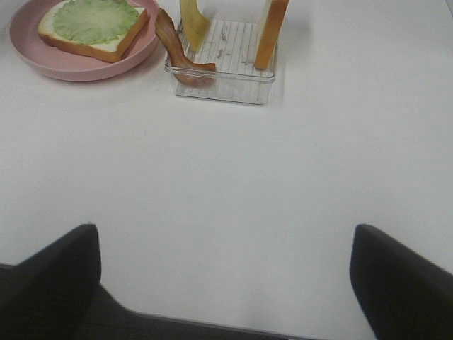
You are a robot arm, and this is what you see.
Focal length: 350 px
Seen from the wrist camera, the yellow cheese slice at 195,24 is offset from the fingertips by 0.034 m left.
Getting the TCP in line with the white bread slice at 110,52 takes 0.141 m left and 0.035 m up.
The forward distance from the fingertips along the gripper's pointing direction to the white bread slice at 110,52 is 0.376 m.
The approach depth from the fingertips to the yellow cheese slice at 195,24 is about 0.427 m.
